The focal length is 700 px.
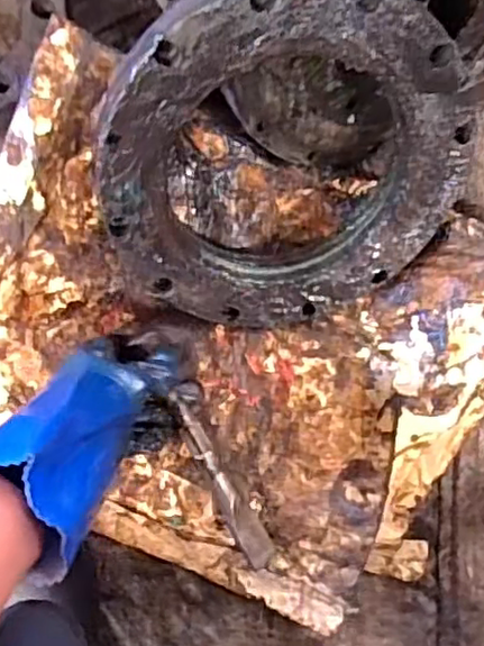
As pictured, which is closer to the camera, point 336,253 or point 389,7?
point 389,7

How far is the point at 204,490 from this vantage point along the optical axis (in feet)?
1.807

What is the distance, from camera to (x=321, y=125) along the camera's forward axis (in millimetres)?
543

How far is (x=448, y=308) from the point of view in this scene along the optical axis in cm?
55.5

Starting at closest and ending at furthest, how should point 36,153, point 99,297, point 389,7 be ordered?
1. point 389,7
2. point 36,153
3. point 99,297

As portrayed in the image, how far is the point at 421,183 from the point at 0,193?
0.295m

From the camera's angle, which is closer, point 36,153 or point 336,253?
point 36,153

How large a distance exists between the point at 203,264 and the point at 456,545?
1.087ft

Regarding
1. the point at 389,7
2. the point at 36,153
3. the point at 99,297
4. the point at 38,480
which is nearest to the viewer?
the point at 38,480

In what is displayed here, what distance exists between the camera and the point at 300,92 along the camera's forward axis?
50.5cm

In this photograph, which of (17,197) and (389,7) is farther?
(17,197)

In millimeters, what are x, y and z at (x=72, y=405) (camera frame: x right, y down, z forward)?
(-97, 47, 397)

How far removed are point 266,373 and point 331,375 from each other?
0.178 feet

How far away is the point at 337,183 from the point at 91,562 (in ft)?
1.203

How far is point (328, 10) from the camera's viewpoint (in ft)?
1.383

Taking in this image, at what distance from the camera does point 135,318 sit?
0.554m

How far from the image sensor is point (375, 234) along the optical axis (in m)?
0.534

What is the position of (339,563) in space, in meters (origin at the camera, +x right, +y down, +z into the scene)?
(0.078, 0.193, 0.558)

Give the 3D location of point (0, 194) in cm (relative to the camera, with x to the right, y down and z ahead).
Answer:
(-16.9, -8.9, 49.0)

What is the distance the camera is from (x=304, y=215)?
59.2cm

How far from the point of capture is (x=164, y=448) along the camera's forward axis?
54.1 cm

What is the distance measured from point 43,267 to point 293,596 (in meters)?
0.325

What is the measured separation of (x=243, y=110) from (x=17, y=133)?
0.516 feet
